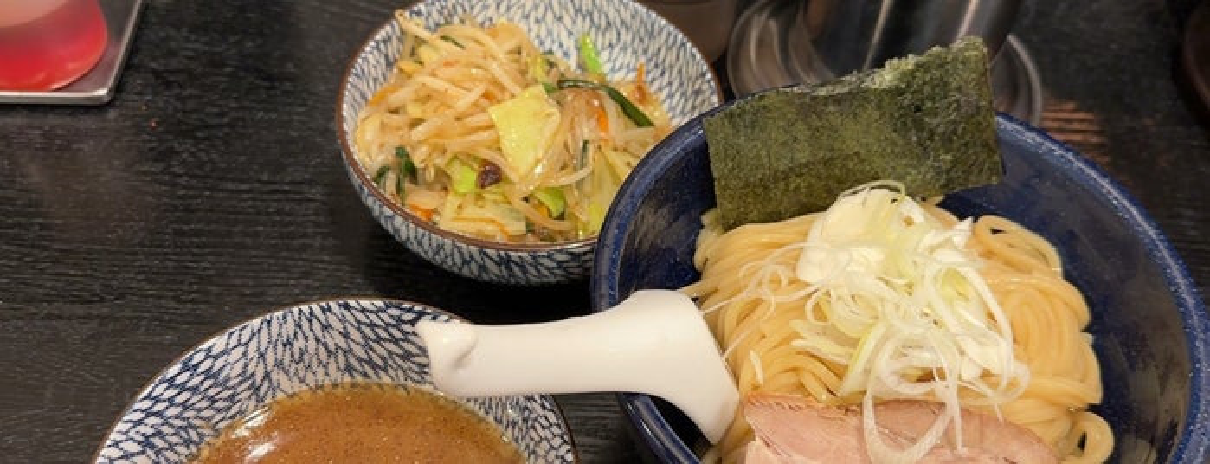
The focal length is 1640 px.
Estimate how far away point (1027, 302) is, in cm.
61.2
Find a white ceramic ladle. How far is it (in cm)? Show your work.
Pixel: (592, 359)
Endpoints: (426, 345), (724, 366)
Size in the image = sqrt((724 - 426)^2 + (366 - 345)^2) = 299 px
Physical size ≈ 9.9 cm
Distance = focal length * physical size / size in the image = 1640 * 9.9 / 299 = 54.3 cm
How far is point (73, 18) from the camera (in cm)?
75.1
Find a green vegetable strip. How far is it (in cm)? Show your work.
Pixel: (613, 97)
Endpoints: (559, 80), (653, 123)
Size in the image = sqrt((653 - 559)^2 + (123 - 80)^2) = 103 px
Physical size ≈ 4.6 cm
Distance = focal length * physical size / size in the image = 1640 * 4.6 / 103 = 73.2 cm
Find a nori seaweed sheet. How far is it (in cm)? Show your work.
Pixel: (859, 135)
Endpoints: (714, 170), (991, 104)
Size in the image = sqrt((991 - 714)^2 + (170 - 104)^2) = 285 px
Physical size ≈ 10.8 cm
Distance = focal length * physical size / size in the image = 1640 * 10.8 / 285 = 62.1 cm
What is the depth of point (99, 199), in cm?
72.3
